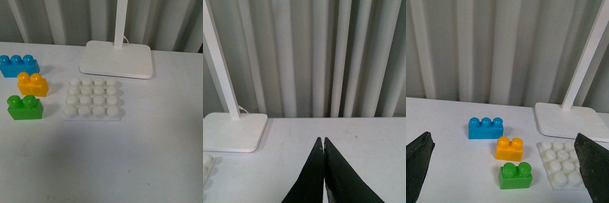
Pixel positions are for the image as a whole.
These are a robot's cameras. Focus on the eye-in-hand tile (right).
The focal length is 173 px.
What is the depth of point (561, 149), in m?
0.459
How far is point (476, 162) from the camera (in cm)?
43.0
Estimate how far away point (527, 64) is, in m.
0.653
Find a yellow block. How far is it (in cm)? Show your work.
Position in the image: (510, 148)
Edge pixels: (496, 147), (523, 150)
Apparent span = sqrt((523 - 496)**2 + (150 - 147)**2) = 27 px
True span ~ 6.6 cm
Distance from the camera = focal length * true span / apparent span = 173 * 6.6 / 27 = 42.3 cm
